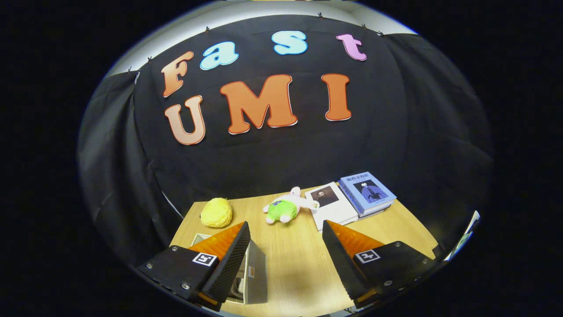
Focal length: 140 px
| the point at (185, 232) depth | 512 millimeters |
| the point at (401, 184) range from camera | 836 millimeters |
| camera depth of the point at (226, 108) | 636 millimeters |
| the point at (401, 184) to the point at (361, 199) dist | 706 millimeters |
